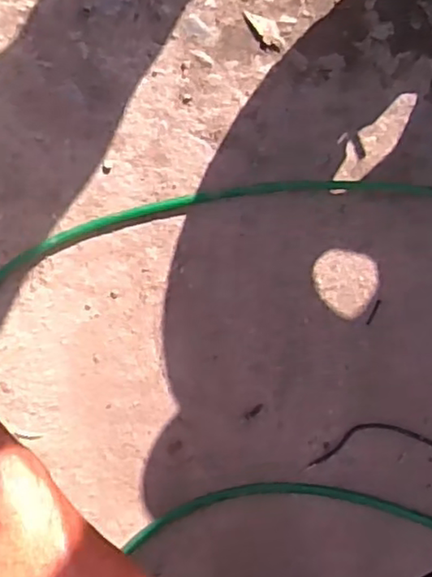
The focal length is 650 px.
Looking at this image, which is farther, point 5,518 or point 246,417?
point 246,417

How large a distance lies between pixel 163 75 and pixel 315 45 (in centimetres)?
14.2

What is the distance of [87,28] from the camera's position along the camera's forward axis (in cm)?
59.2

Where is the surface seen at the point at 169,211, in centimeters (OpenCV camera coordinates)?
(-4.0, -6.8, 58.5)

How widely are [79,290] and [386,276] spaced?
0.273m

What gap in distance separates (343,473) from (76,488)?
0.233m

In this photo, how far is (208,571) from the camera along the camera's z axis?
0.572m

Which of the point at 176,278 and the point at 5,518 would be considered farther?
the point at 176,278

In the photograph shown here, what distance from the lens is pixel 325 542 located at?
573 millimetres

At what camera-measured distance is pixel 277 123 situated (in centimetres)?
58.3

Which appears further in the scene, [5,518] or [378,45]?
[378,45]

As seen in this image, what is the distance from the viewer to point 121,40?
59.2 centimetres

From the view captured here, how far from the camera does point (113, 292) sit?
58.5cm

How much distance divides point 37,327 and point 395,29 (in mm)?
421

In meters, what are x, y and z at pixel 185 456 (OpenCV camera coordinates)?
(-0.026, 0.148, 0.578)

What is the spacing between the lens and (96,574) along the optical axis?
30.1 cm

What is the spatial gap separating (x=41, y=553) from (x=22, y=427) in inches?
11.44

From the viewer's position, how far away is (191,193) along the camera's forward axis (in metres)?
0.582

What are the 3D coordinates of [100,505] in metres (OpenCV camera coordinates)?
(-0.098, 0.186, 0.571)

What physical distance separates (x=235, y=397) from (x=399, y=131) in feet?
0.934

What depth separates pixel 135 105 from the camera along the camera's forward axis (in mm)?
589
